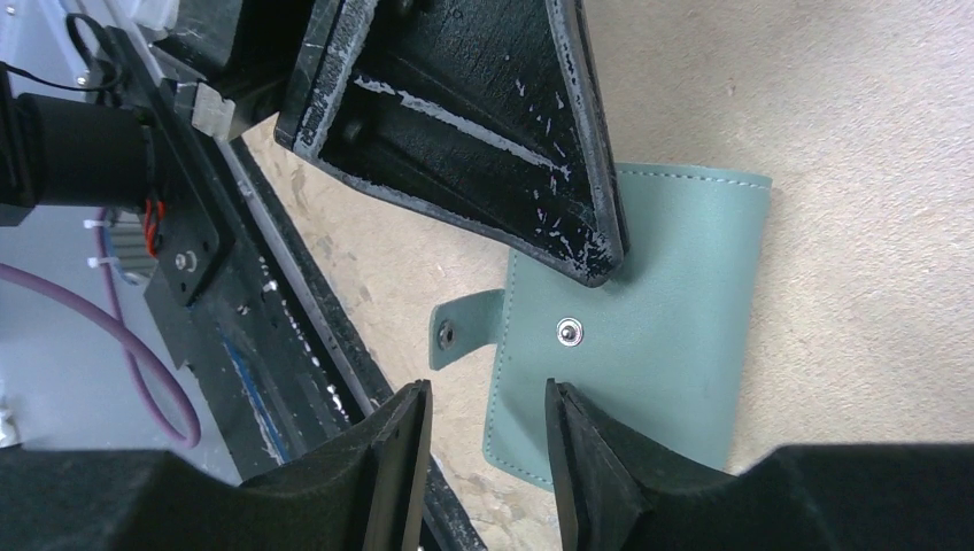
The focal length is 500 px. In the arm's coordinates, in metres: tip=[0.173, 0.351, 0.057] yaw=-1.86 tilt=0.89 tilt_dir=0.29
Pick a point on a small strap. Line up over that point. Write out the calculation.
Small strap: at (464, 320)
Going straight down, the gripper lands at: (526, 388)
Offset right in the image ≈ -0.021 m
Offset up in the image ≈ 0.021 m
Image right, in the arm's axes = (cos(yaw), sin(yaw)) = (cos(-1.86), sin(-1.86)) = (-0.285, -0.958)
Image up, in the arm's axes = (-sin(yaw), cos(yaw)) = (0.958, -0.285)
Move = offset right · image right + offset up · image up = -0.021 · (-0.285, -0.958) + 0.021 · (0.958, -0.285) = (0.026, 0.014) m
Goal = tip + move = (0.173, 0.351) + (0.026, 0.014) = (0.199, 0.365) m
Length of the move = √(0.026² + 0.014²) = 0.030 m
Already lined up (within 0.02 m)? 0.030 ≥ 0.02, so no
